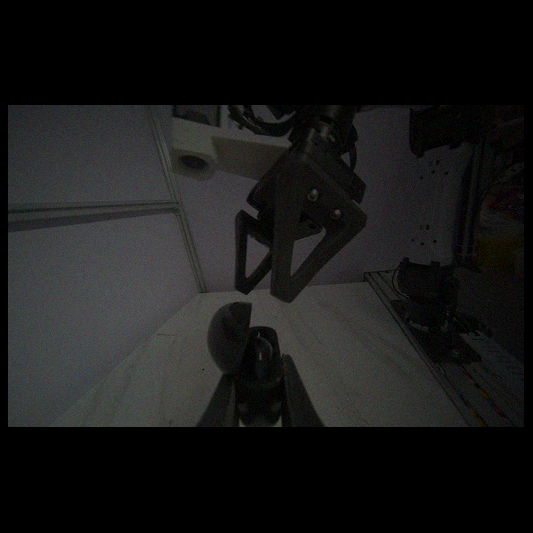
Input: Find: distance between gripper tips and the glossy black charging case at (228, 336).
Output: 2.7 cm
